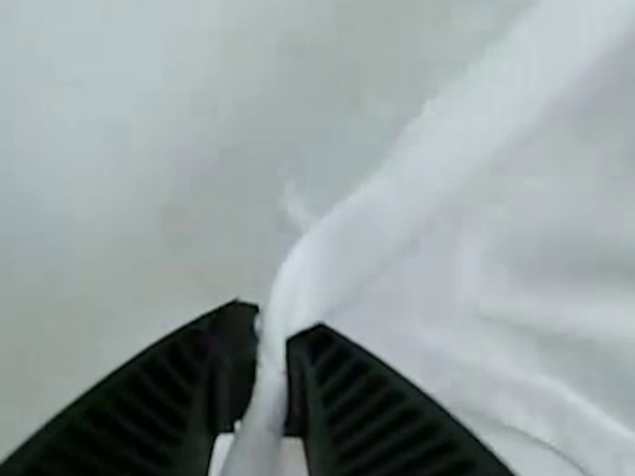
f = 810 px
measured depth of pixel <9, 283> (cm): 29.5
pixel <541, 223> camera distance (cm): 22.8
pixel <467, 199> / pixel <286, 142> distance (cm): 6.1
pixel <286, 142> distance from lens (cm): 25.5
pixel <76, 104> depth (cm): 27.6
